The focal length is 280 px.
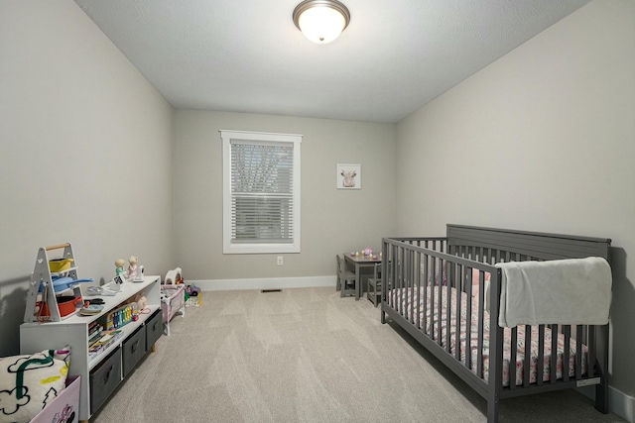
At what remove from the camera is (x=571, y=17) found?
1.78m

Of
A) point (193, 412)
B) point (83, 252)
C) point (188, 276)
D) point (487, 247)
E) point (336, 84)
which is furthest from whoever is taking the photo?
point (188, 276)

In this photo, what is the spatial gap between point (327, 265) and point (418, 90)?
245cm

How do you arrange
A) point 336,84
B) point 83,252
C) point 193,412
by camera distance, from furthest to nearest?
point 336,84 > point 83,252 > point 193,412

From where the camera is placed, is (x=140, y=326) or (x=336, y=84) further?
(x=336, y=84)

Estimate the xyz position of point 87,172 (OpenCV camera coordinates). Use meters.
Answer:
(-1.51, -0.26, 1.87)

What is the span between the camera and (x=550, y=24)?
189 centimetres

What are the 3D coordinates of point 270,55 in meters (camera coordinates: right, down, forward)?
(-0.38, -1.27, 2.31)

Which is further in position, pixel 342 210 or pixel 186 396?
pixel 342 210

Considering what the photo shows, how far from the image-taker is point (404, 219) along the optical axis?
12.9 feet

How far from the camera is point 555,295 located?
1424 mm

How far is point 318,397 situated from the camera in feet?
5.42

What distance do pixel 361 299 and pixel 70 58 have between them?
3310mm

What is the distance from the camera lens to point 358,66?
97.9 inches

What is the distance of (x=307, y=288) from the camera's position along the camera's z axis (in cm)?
384

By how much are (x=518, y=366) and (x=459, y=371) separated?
12.3 inches

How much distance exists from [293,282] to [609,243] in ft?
10.3

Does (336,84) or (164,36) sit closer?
(164,36)

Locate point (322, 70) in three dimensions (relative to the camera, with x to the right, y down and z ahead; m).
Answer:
(0.05, -1.27, 2.56)

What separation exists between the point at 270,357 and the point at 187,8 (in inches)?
94.7

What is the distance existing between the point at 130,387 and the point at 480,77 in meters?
3.54

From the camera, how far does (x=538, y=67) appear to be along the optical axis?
2.01m

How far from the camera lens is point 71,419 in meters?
1.30
